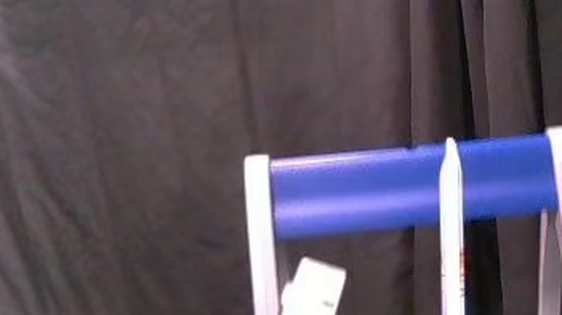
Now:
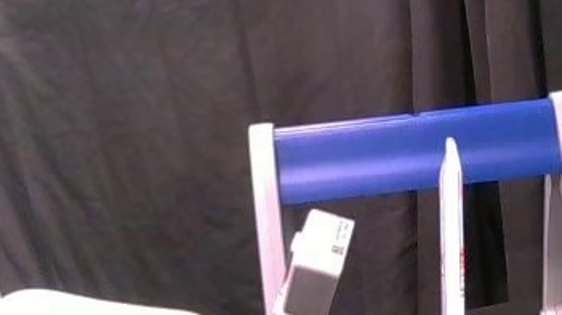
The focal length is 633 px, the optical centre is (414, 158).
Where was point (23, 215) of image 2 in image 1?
[17, 232]
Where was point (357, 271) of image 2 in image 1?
[353, 296]
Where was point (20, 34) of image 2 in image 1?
[19, 51]
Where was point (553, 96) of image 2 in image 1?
[549, 133]
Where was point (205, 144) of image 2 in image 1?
[202, 165]
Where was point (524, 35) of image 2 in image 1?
[522, 65]
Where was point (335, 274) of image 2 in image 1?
out of view
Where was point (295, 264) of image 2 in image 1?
out of view
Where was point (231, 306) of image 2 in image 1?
out of view
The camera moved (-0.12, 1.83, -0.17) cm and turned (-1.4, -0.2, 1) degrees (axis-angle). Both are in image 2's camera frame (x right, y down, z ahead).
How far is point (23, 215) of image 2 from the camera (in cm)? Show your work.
In image 1: (17, 232)
Lens distortion: small
Without the rotation = (17, 232) rotated by (1.4, 0.2, -1) degrees = (22, 223)
Parallax in y = 223 - 215 = 8 px, too small to triangulate
Estimated depth ≈ 131.2 cm
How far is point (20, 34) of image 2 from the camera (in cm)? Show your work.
In image 1: (19, 51)
Lens distortion: small
Without the rotation = (19, 51) rotated by (1.4, 0.2, -1) degrees = (18, 42)
Parallax in y = 42 - 34 = 8 px, too small to triangulate
Estimated depth ≈ 125.5 cm
